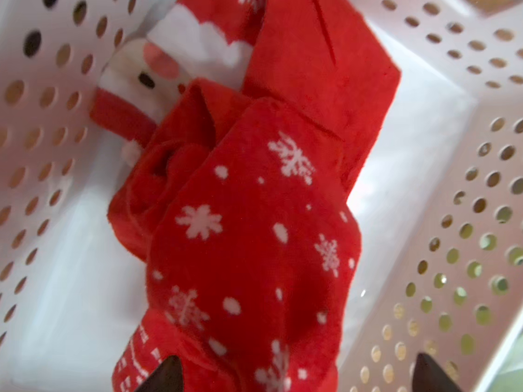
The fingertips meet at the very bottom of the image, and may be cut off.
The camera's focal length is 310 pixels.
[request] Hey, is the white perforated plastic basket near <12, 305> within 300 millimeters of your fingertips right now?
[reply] yes
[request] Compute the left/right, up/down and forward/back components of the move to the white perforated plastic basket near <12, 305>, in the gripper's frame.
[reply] left by 136 millimeters / down by 25 millimeters / forward by 49 millimeters
